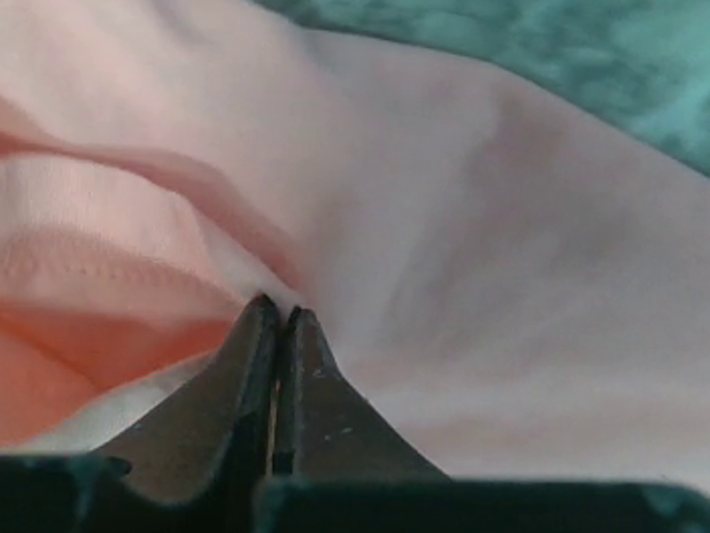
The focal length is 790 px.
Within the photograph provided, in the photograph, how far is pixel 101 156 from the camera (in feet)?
0.475

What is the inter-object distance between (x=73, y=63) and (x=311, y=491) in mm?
122

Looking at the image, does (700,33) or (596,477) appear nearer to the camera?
(700,33)

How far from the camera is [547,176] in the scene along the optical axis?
15.5 centimetres

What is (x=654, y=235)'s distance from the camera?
0.163 metres

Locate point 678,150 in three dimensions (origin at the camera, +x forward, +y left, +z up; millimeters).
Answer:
(159, -64, 23)

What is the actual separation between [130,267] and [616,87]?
9.9 cm

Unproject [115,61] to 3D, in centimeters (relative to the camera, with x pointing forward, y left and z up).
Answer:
(13.6, 4.2, 3.6)

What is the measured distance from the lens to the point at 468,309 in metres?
0.166

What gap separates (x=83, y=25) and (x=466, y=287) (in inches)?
3.50

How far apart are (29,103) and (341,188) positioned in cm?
5.9

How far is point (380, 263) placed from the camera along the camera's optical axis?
15.7cm

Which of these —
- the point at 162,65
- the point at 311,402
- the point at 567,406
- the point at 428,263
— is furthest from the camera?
the point at 567,406

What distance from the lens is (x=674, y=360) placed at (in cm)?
18.1

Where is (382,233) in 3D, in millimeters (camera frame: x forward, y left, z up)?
(154, -5, 7)

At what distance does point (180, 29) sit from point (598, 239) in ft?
0.300

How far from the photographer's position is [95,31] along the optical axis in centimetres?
13.3

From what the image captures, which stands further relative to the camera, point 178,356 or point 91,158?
point 178,356

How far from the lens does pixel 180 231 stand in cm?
14.9

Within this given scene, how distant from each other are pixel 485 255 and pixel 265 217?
0.148 ft

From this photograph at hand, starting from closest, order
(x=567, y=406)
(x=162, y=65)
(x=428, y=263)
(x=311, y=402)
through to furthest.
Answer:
(x=311, y=402) < (x=162, y=65) < (x=428, y=263) < (x=567, y=406)

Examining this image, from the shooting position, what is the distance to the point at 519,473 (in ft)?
0.656
